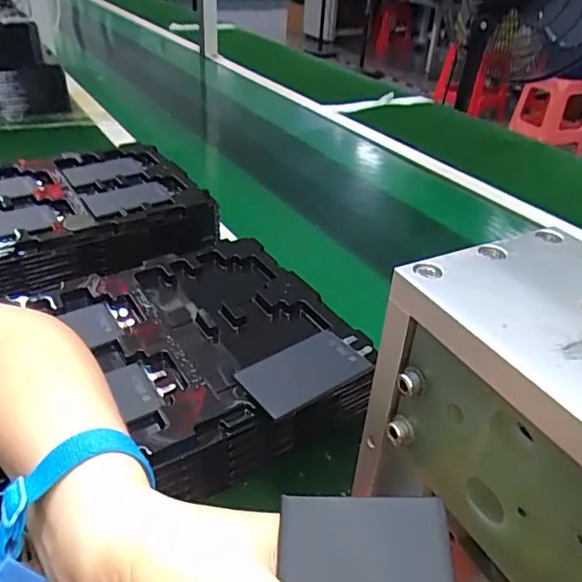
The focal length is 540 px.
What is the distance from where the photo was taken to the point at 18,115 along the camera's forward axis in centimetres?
117.0

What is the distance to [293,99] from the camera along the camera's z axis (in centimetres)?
123.1

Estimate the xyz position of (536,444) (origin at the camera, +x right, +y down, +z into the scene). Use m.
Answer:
(0.066, 0.041, 0.146)

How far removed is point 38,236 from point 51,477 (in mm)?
382

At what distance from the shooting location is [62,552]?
184mm

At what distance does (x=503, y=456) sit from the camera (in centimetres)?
16.2

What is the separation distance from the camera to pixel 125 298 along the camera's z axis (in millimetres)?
473

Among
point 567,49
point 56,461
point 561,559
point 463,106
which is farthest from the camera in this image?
point 463,106

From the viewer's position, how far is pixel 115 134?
1005mm

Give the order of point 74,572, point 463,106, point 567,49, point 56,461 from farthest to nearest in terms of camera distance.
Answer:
1. point 463,106
2. point 567,49
3. point 56,461
4. point 74,572

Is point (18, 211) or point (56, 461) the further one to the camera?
point (18, 211)

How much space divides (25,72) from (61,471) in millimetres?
1136

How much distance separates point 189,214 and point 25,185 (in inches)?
8.35

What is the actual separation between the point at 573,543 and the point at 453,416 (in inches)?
1.89

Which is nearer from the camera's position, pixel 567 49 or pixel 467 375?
pixel 467 375

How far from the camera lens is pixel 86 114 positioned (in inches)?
43.20

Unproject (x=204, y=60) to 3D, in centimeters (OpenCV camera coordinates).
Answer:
(-26.5, -70.5, 165.2)

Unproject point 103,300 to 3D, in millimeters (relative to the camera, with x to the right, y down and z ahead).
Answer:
(-164, 8, 473)

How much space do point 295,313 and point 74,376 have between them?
228 mm

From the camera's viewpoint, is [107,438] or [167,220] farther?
[167,220]

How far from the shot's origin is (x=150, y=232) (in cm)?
57.0

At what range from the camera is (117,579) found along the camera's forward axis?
162 millimetres

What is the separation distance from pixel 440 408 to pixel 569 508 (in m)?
0.051
